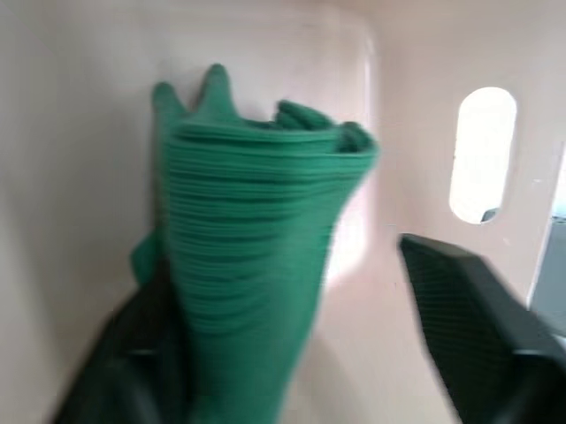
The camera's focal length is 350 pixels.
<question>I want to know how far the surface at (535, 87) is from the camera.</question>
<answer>Approximately 5.6in</answer>
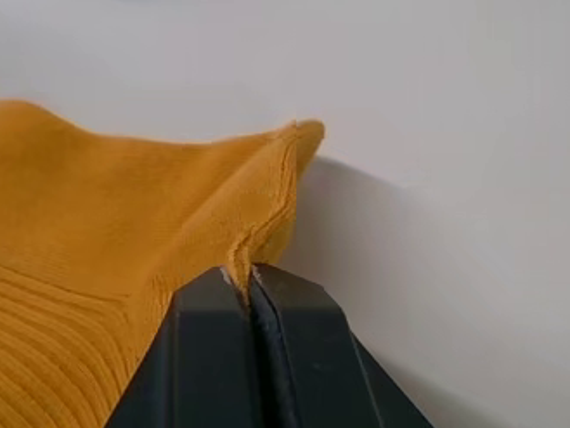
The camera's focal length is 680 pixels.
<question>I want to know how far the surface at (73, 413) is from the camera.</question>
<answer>Approximately 4.9in</answer>
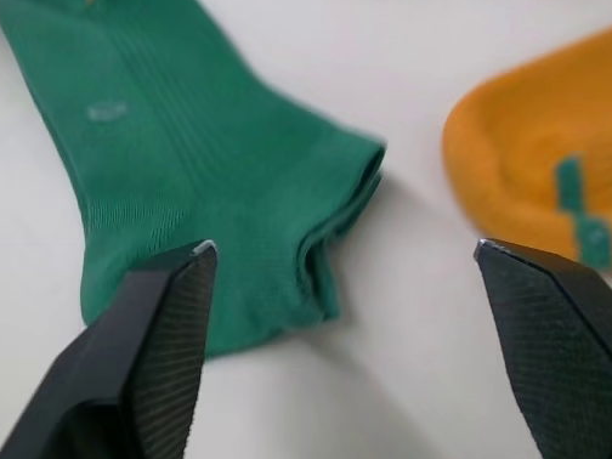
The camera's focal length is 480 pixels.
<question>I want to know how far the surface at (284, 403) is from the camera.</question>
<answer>Approximately 5.3in</answer>
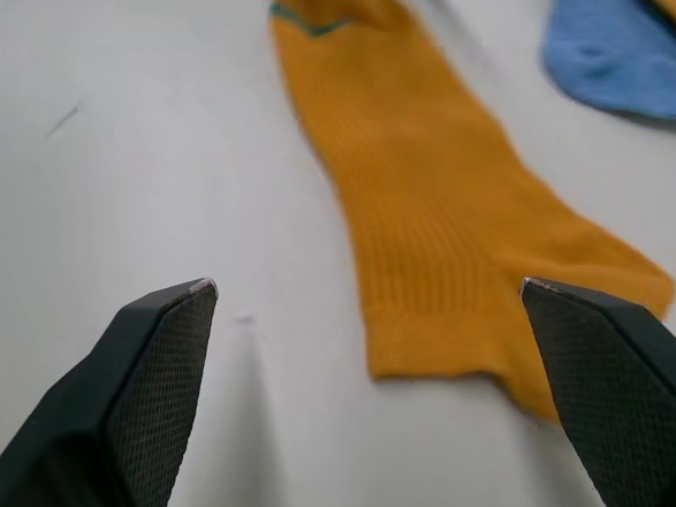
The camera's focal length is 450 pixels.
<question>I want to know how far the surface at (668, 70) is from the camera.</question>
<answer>Approximately 7.8in</answer>
